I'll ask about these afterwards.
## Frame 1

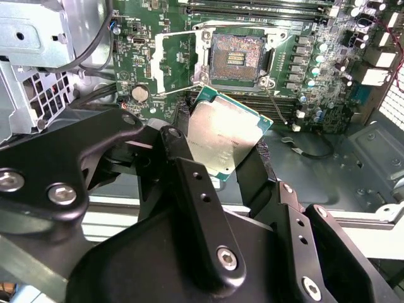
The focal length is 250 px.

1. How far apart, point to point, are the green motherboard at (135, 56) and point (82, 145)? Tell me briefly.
Close to 238 millimetres.
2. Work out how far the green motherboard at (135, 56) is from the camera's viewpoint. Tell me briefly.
That's 289 millimetres.
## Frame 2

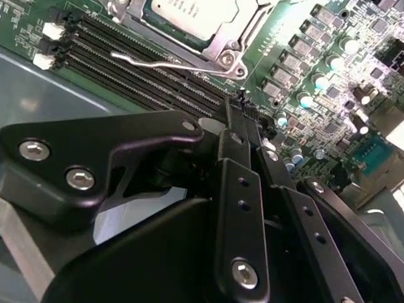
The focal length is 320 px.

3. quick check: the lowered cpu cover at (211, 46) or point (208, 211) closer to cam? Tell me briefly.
Going with point (208, 211).
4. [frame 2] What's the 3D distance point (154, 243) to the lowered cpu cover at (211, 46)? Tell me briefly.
Best guess: 141 millimetres.
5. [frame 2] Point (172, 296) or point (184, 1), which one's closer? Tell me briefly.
I'd say point (172, 296).
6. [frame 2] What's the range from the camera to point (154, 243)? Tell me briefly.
Approximately 72 millimetres.
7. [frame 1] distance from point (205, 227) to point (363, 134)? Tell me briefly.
That's roughly 278 millimetres.
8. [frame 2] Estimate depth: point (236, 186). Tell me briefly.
90 millimetres from the camera.
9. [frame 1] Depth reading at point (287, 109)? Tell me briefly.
320 millimetres.
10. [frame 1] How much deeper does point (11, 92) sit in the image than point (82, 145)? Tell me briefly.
It's 153 millimetres farther away.
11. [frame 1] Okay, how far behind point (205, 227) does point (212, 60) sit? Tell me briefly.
Roughly 216 millimetres farther from the camera.
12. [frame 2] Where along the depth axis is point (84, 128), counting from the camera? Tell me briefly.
86 millimetres or so.
